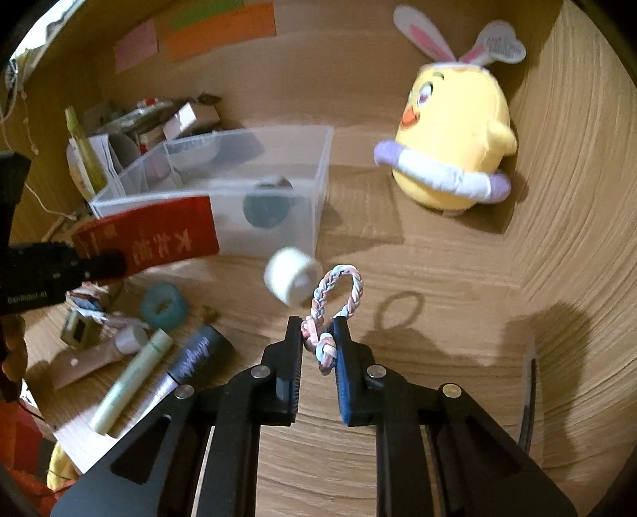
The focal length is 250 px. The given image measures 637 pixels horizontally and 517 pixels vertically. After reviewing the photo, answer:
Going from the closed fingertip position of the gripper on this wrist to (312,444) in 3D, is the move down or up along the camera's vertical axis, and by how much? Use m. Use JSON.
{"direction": "down", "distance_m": 0.070}

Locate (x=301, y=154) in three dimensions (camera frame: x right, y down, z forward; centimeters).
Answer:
(-1.7, -14.0, 29.3)

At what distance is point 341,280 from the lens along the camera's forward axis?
202 mm

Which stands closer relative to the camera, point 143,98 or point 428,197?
point 428,197

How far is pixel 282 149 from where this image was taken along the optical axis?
11.40 inches

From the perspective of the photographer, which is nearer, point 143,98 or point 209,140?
point 209,140

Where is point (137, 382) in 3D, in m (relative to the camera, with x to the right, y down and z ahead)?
(-0.127, 0.086, 0.128)

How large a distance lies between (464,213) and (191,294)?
315mm

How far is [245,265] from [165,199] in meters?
0.09

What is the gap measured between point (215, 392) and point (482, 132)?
0.26 metres

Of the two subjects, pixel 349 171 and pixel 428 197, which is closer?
pixel 428 197

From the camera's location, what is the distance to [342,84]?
0.29 m

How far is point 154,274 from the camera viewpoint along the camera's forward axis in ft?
0.70

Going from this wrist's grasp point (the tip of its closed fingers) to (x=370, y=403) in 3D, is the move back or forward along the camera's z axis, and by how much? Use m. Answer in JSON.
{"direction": "back", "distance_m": 0.062}

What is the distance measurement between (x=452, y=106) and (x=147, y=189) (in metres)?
0.38

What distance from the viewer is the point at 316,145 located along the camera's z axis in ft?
0.92

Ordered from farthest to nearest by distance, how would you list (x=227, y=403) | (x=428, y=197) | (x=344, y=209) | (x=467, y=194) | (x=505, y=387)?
(x=344, y=209) → (x=428, y=197) → (x=467, y=194) → (x=505, y=387) → (x=227, y=403)

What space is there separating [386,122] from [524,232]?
0.25m

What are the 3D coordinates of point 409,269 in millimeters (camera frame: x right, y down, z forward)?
(84, 4, 206)

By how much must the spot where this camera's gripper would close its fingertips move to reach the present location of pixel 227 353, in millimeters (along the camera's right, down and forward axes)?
(-58, 23, 18)

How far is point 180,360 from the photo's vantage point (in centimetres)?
12.8

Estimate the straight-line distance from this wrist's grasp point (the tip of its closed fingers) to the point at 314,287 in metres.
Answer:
0.06

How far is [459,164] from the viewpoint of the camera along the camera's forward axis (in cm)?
18.0

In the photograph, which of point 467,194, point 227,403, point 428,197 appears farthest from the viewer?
point 428,197

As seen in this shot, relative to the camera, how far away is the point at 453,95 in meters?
0.16

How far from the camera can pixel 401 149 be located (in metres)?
0.20

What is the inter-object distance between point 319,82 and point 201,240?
0.945 feet
